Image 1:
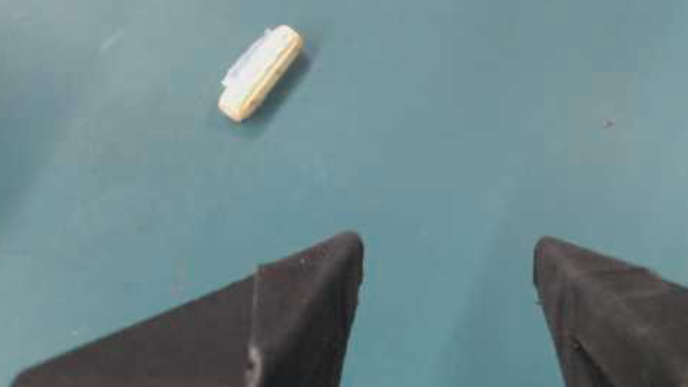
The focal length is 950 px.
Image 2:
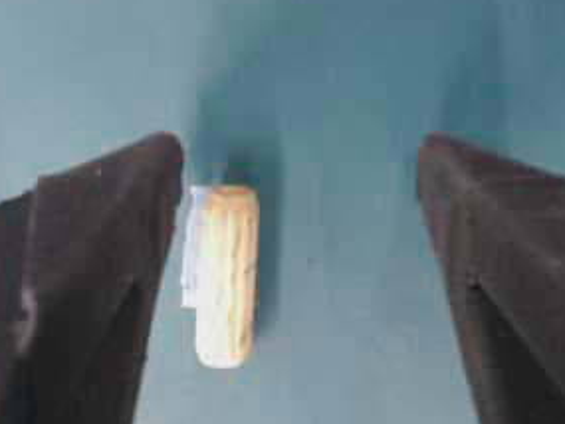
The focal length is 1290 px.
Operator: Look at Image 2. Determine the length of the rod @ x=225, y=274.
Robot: Roughly 23 mm
